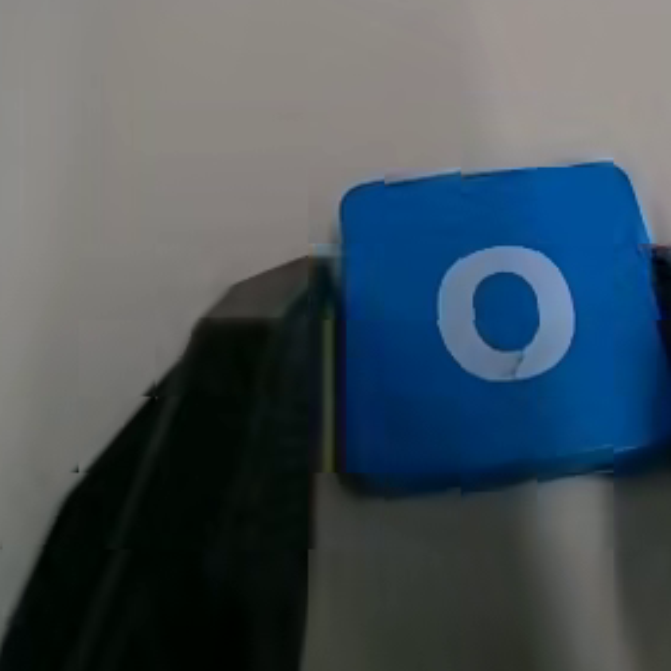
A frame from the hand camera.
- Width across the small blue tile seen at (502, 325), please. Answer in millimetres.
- ~32 millimetres
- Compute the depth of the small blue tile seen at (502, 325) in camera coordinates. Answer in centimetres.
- ~9.4 centimetres
